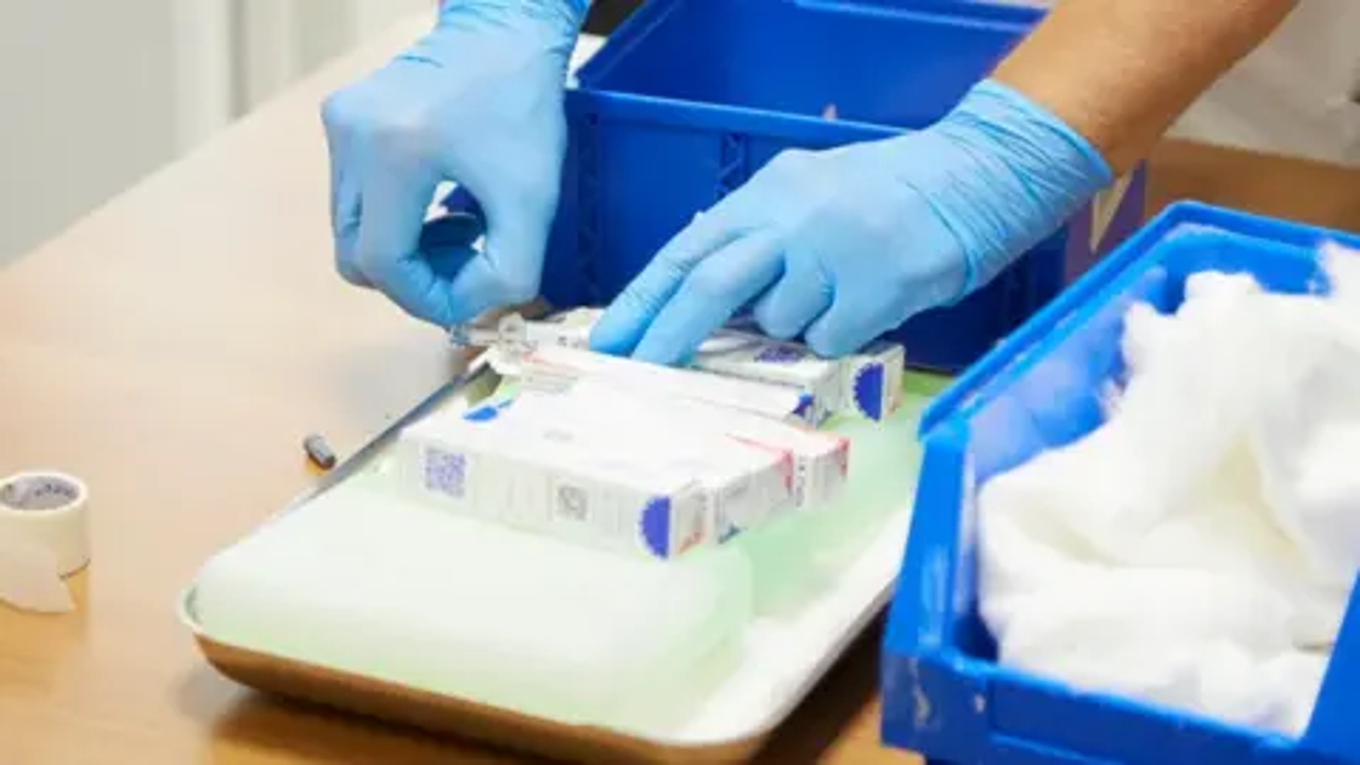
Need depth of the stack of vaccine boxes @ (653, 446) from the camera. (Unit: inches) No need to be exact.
Depth: 42 inches.
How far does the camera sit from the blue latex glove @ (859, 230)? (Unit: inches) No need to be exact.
About 47 inches from the camera.
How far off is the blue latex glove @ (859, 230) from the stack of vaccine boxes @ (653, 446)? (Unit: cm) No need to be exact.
It comes to 16 centimeters.
